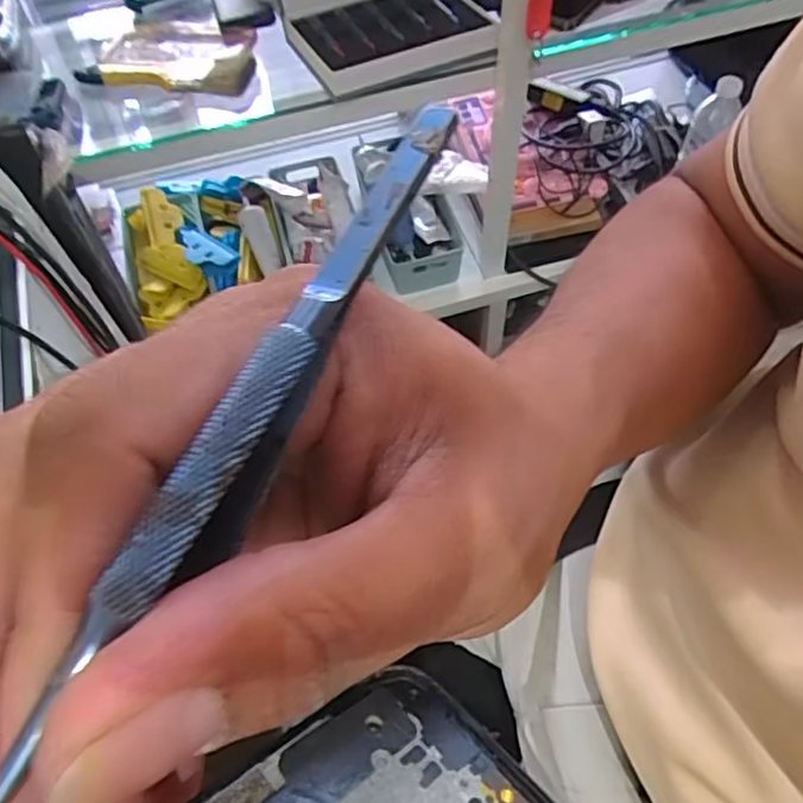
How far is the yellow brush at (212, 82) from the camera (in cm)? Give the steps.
Edges: (79, 82), (256, 69)
True span across the view ≈ 18.0 cm
Apparent span = sqrt((256 - 79)^2 + (82 - 69)^2) = 177 px
Focal length ≈ 690 px
Distance from the camera = focal length * true span / apparent span = 690 * 18.0 / 177 = 70.2 cm
